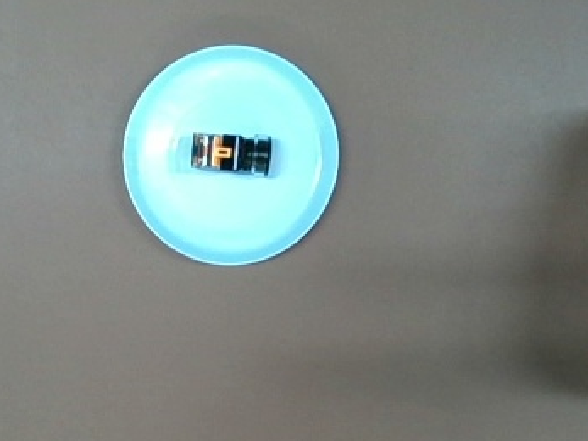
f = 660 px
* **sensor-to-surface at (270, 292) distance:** 23.6 in
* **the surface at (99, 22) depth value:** 22.6 in
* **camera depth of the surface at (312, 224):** 22.9 in
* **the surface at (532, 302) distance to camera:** 24.3 in
